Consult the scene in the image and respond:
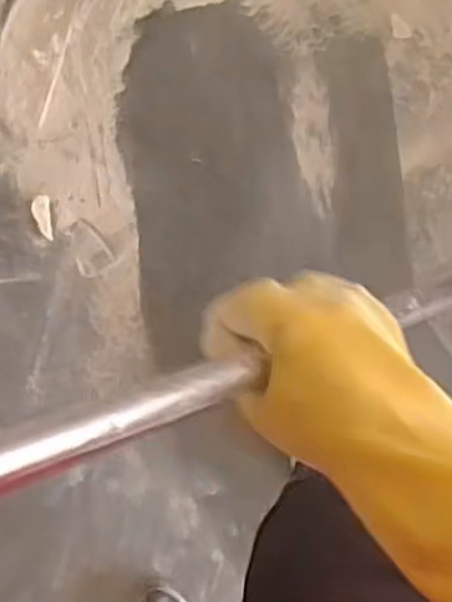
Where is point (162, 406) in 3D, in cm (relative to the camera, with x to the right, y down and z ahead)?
(-2.7, 4.5, 36.1)

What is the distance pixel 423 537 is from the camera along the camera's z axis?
1.210ft

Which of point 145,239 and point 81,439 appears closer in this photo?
point 81,439

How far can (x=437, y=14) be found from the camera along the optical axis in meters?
1.052

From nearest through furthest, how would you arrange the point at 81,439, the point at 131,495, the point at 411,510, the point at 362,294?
the point at 81,439
the point at 411,510
the point at 362,294
the point at 131,495

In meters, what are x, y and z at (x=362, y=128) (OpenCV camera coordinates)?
(0.183, -0.231, 1.102)

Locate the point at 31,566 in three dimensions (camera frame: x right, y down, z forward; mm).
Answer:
(-278, 380, 1226)

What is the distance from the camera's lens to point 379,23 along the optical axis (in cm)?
107.2

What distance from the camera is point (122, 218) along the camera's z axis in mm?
1147

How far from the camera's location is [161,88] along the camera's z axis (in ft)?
3.628

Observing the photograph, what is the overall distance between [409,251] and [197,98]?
13.79 inches

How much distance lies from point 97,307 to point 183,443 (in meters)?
0.232

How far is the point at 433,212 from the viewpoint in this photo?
1103mm

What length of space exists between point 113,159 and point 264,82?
23.2cm

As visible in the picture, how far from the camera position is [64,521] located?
121.6 centimetres

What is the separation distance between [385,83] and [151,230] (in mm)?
372

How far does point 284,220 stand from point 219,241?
0.094m

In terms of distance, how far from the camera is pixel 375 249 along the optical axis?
1.122m

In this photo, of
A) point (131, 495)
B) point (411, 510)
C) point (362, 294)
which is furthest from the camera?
point (131, 495)

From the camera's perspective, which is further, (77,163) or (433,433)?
(77,163)

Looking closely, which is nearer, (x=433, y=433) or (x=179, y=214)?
(x=433, y=433)

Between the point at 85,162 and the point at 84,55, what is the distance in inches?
5.70

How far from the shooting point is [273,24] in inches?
42.92
